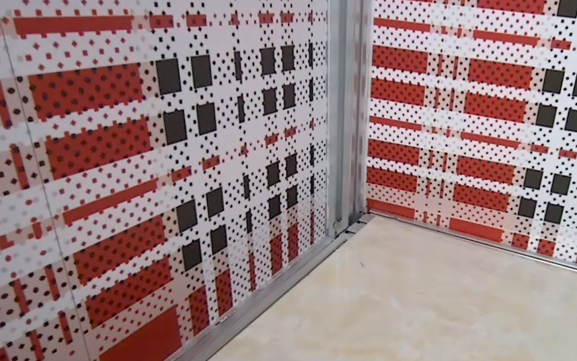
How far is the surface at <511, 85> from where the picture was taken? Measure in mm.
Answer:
447 millimeters
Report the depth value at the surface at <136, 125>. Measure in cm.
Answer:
34.3 centimeters
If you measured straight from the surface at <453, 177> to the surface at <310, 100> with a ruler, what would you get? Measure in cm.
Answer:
18.4 centimeters
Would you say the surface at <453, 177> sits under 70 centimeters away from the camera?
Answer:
yes
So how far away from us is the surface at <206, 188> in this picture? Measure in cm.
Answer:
40.2 centimeters
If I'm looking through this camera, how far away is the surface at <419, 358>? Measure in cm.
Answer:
31.6 centimeters
